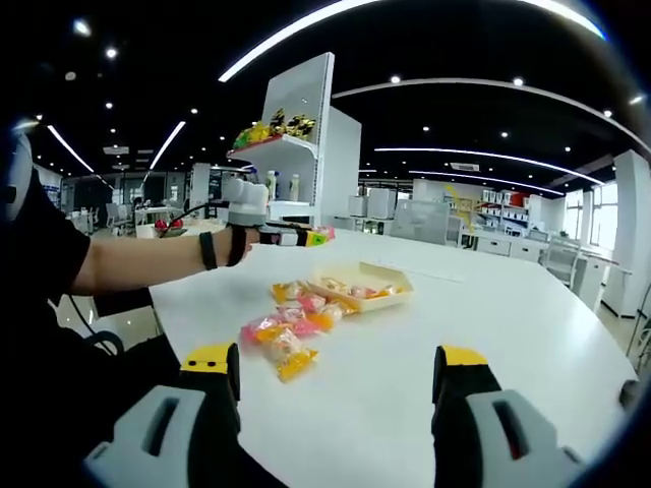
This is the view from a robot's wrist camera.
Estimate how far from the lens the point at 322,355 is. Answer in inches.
9.1

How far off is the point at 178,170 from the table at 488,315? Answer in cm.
765.5

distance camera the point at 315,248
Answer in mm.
808

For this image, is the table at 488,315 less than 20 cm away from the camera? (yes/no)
no

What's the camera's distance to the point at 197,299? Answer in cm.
32.3

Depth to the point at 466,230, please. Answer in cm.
218.3

